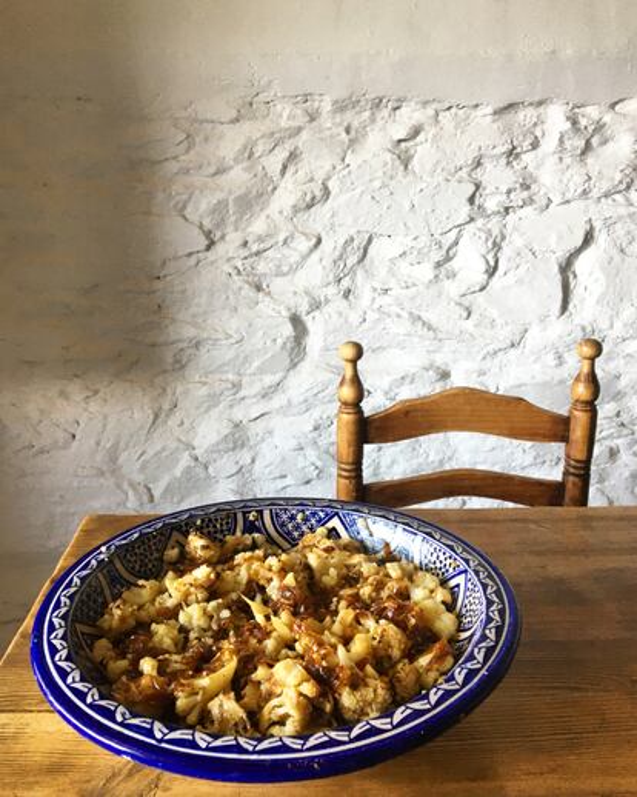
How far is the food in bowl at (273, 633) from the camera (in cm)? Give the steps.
Edges: (89, 640), (458, 626)
Physical span ≈ 33.7 cm
Span in pixels = √((458 − 89)² + (640 − 626)²) = 369 px
Focal length ≈ 750 px
Depth = focal length × physical span / span in pixels = 750 × 33.7 / 369 = 68.5 cm
